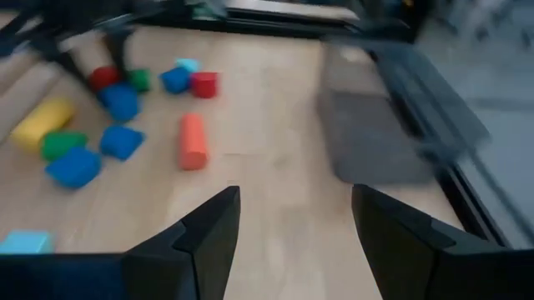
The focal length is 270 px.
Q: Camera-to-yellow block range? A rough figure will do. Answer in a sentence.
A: The distance between the lens and the yellow block is 29 cm.
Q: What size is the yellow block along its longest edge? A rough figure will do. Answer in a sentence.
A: End to end, the yellow block spans about 7 cm.
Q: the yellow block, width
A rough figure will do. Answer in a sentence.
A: The yellow block has a width of 3 cm.
